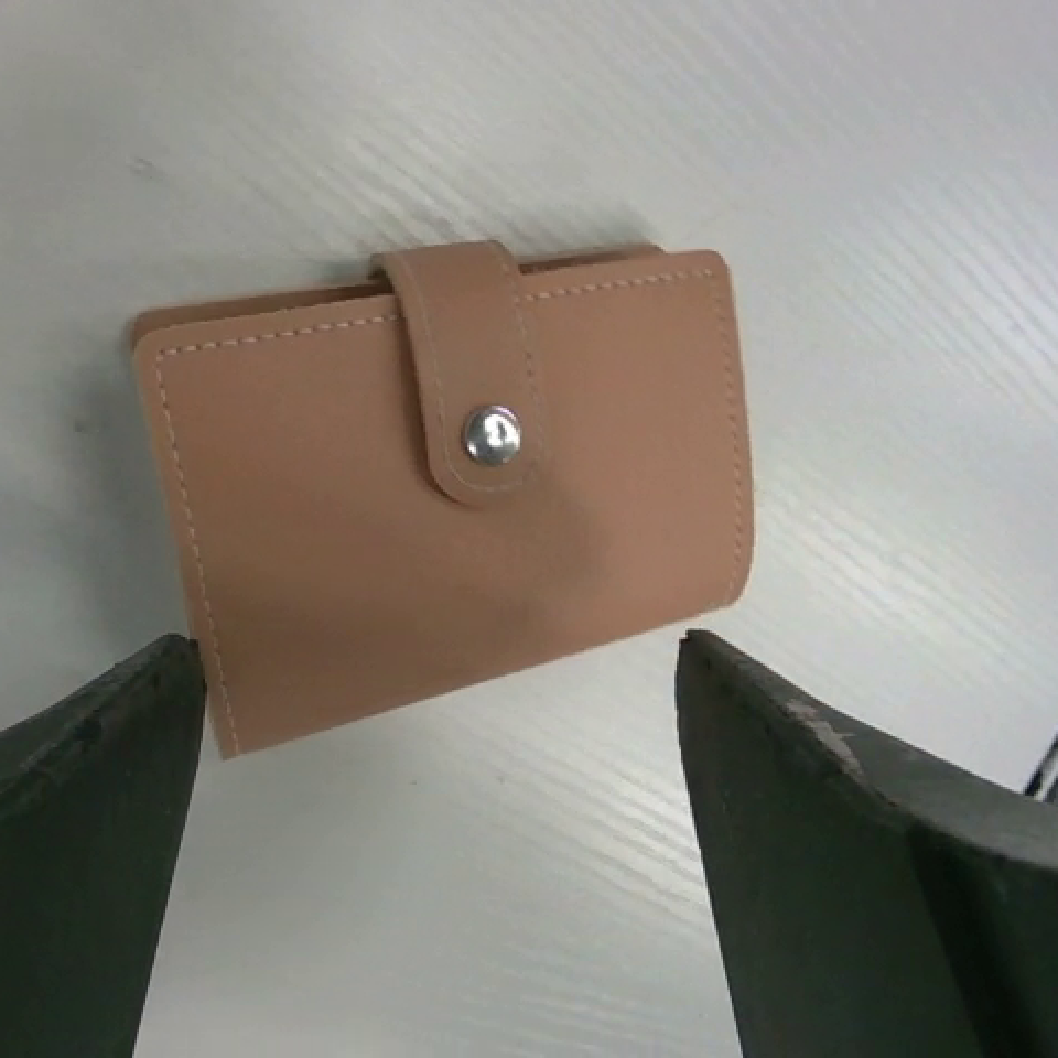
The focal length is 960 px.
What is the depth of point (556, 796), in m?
0.212
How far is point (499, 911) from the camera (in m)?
0.213
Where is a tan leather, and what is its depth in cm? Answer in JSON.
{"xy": [384, 594], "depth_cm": 16.2}
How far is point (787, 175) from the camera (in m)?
0.197
